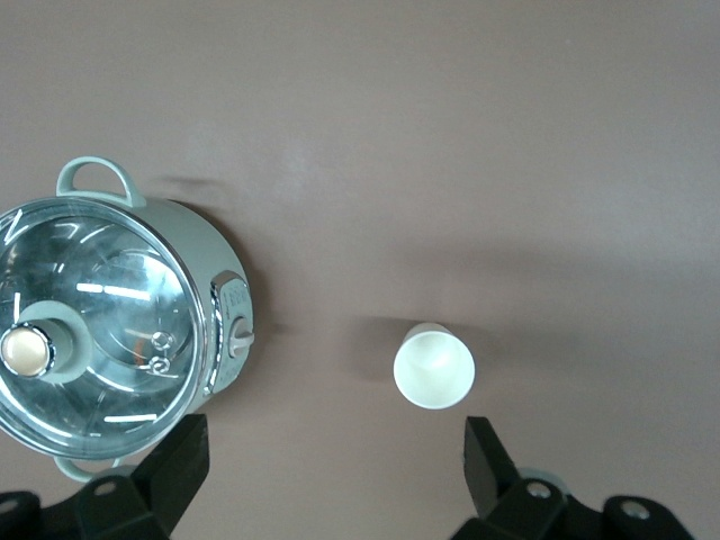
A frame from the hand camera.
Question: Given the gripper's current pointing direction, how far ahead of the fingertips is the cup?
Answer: 0.254 meters

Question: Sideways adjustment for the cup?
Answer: 0.078 meters to the right

